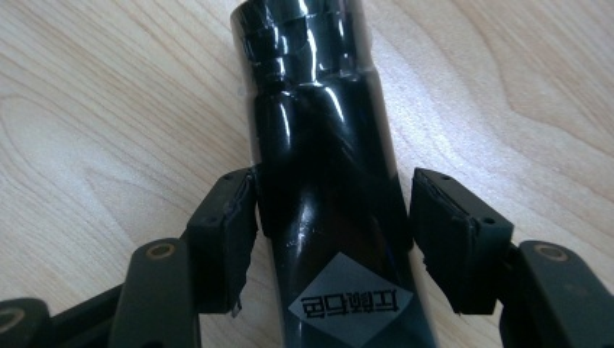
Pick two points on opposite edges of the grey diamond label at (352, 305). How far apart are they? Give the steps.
Physical size ≈ 2.2 cm
Edges: (311, 281), (387, 325)
Size in the image = √((387 - 311)² + (325 - 281)²) = 88 px
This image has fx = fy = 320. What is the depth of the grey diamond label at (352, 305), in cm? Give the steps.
Distance = focal length × physical size / size in the image = 320 × 2.2 / 88 = 8.0 cm
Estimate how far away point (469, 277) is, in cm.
7.0
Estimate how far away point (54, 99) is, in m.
0.118
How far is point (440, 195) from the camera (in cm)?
8.0
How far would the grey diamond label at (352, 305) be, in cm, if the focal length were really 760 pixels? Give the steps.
Distance = focal length × physical size / size in the image = 760 × 2.2 / 88 = 19.0 cm
